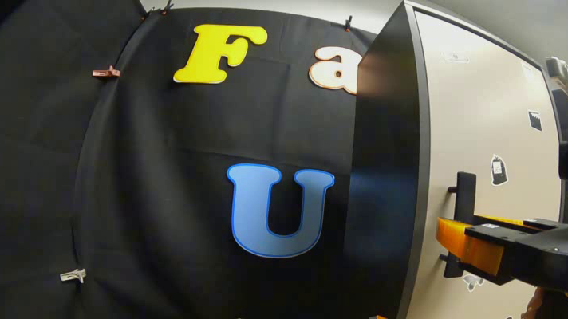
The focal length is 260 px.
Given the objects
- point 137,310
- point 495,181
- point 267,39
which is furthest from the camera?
point 267,39

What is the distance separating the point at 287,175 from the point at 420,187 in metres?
0.519

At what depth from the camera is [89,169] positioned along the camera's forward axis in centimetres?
67.4

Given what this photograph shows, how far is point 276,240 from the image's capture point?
730mm

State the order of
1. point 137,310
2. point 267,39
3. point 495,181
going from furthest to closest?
point 267,39
point 137,310
point 495,181

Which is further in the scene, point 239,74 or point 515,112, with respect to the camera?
point 239,74

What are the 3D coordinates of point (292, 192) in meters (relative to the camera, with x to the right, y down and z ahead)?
(0.025, 0.114, 0.767)

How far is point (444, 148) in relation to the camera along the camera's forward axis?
293mm

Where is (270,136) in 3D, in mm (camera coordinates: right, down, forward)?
(-44, -82, 796)

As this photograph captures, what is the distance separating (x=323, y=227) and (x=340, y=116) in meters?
0.427

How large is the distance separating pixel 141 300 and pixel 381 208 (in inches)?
31.14

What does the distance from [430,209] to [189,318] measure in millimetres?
790

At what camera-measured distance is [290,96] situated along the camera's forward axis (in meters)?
0.841

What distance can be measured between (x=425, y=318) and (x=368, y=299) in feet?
0.416

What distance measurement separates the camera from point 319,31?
3.102ft

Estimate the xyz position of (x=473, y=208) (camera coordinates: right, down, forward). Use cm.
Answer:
(23.6, 6.0, 25.0)

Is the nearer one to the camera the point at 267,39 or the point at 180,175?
the point at 180,175

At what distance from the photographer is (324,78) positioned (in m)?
0.879

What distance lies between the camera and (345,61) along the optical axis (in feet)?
2.997

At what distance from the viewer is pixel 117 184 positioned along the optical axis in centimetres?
68.1

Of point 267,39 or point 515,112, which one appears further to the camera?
point 267,39

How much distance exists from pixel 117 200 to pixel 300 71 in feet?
2.555

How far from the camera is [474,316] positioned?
242 millimetres
